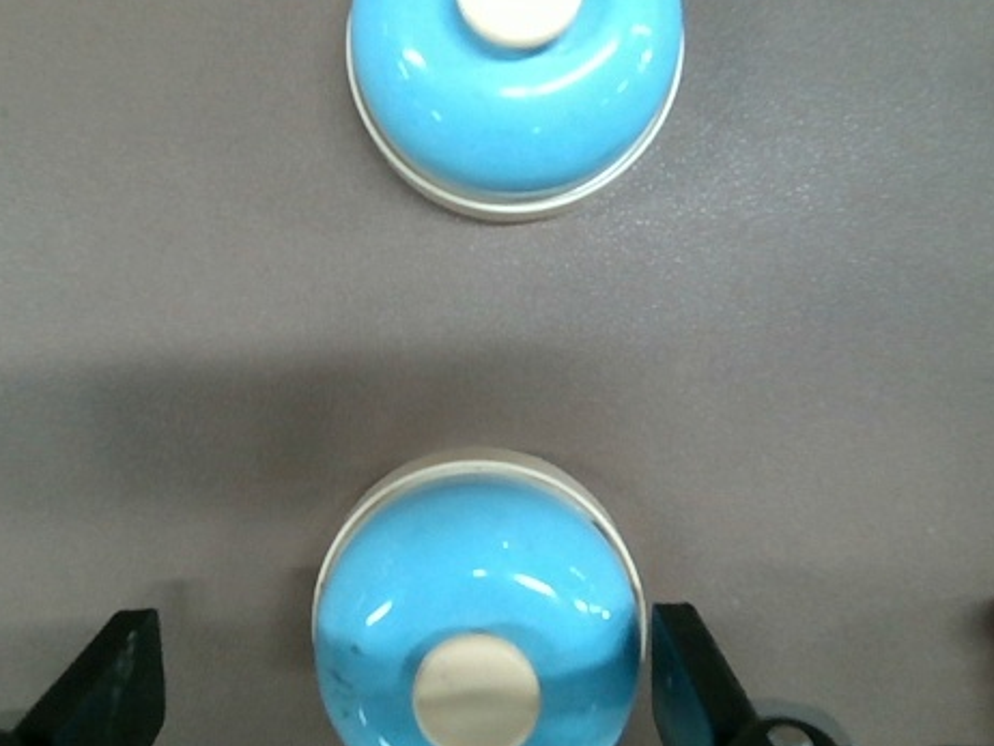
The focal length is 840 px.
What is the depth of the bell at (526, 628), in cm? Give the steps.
Physical span ≈ 5.7 cm
Edges: (314, 646), (644, 619)
Span in pixels = sqrt((644 - 314)^2 + (646 - 619)^2) = 331 px
Distance = focal length * physical span / span in pixels = 840 * 5.7 / 331 = 14.5 cm
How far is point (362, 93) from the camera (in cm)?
14.9
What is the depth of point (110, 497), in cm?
17.0
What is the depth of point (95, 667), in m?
0.127
